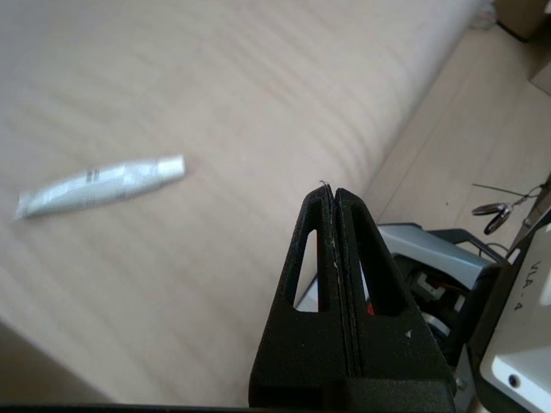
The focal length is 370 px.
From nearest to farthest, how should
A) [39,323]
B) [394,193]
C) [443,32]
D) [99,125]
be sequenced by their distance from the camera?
[39,323] → [99,125] → [443,32] → [394,193]

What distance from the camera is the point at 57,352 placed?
156 mm

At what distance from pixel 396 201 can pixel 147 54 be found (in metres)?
0.944

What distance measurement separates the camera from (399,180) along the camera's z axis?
1.079m

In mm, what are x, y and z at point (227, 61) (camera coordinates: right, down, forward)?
(-28, -85, 222)

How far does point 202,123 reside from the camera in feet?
0.672

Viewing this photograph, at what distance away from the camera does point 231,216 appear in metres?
0.190

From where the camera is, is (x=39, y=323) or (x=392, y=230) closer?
(x=39, y=323)

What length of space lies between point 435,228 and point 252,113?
0.974 meters

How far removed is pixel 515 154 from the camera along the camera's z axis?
1.193 m

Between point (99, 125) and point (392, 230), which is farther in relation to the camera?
point (392, 230)

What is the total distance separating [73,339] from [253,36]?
189 mm

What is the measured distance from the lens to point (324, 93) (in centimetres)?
22.5

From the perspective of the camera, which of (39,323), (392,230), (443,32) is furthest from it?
(392,230)

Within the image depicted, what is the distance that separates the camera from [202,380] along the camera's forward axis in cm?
16.3

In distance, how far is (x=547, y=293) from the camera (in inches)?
12.89

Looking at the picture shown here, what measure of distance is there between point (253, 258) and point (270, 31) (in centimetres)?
14.4

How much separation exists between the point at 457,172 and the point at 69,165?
45.46 inches

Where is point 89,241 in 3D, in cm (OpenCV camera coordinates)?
(-8.4, 1.6, 17.4)

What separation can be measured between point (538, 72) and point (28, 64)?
155.6 centimetres

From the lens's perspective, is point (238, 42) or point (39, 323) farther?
point (238, 42)

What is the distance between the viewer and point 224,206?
0.191 meters

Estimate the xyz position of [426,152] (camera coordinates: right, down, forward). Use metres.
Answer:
(0.464, -0.167, 1.126)
